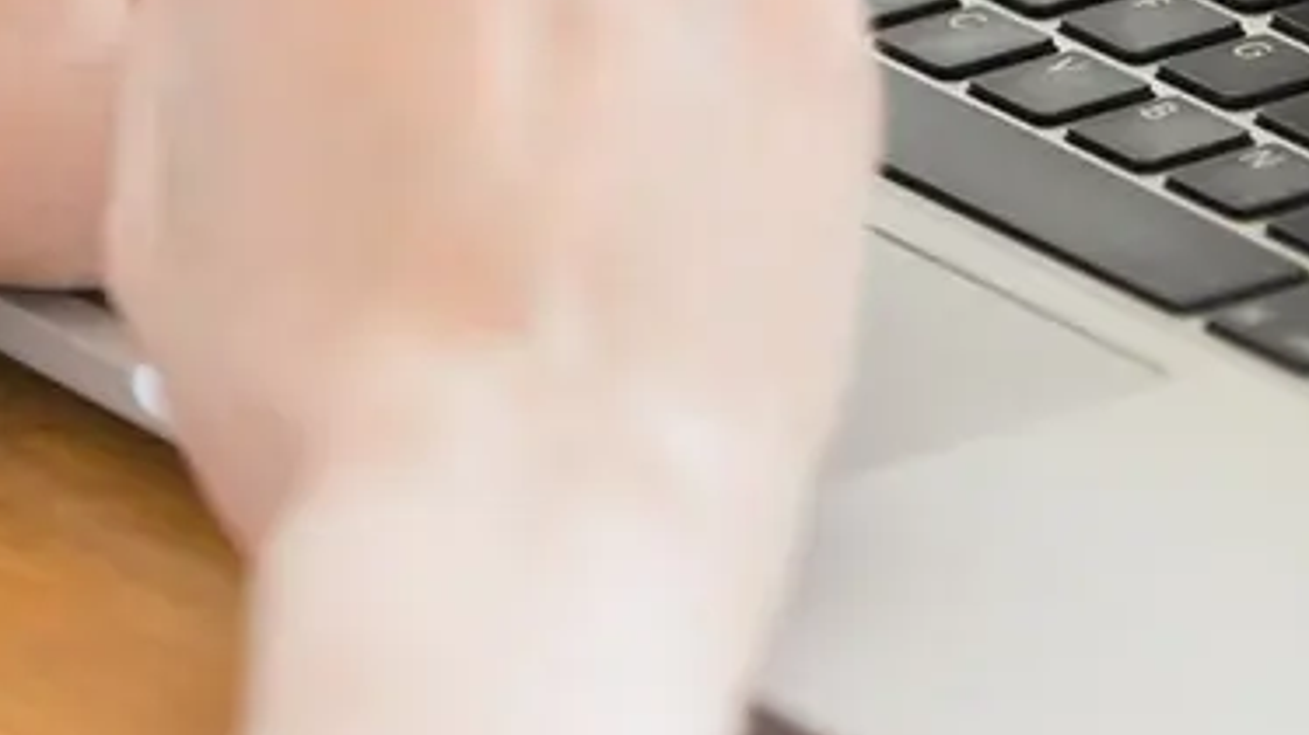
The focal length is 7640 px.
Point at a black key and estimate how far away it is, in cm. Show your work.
Position in the image: (1072, 204)
Edge pixels: (890, 124), (1293, 285)
Apparent size = √((1293 − 890)² + (285 − 124)²) = 434 px
Physical size ≈ 5.6 cm
Depth = focal length × physical size ÷ apparent size = 7640 × 5.6 ÷ 434 = 98.6 cm
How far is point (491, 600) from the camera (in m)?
0.844
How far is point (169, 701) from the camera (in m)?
0.926
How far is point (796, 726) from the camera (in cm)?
88.0
